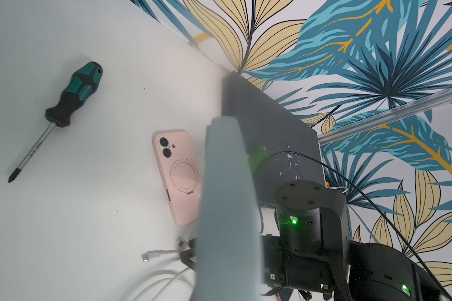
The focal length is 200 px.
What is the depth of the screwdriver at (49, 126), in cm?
22.8
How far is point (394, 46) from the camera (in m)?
0.489
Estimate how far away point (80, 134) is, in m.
0.263
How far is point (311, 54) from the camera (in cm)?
50.8
